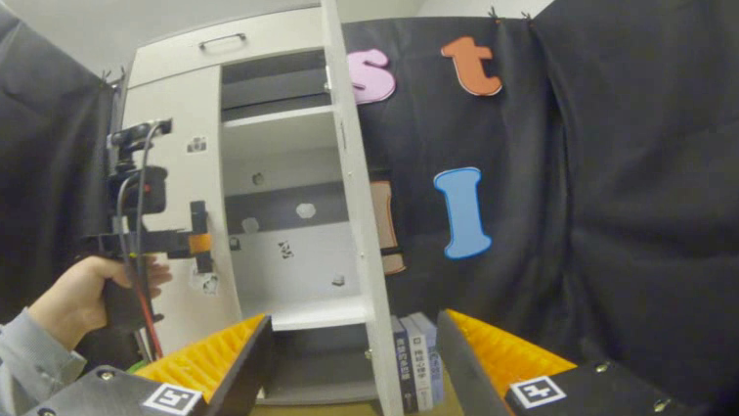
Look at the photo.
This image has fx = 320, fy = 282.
1. Please tell me whether the surface at column 570, row 346 or the surface at column 269, row 55 is farther from the camera.
the surface at column 570, row 346
2. Which is further off, the surface at column 217, row 16 or the surface at column 316, row 161?
the surface at column 217, row 16
3. closer one? the surface at column 474, row 356 / the surface at column 422, row 264
the surface at column 474, row 356
4. What's the range from the camera to the surface at column 429, row 223 (centimeters)? Round it.
90 cm
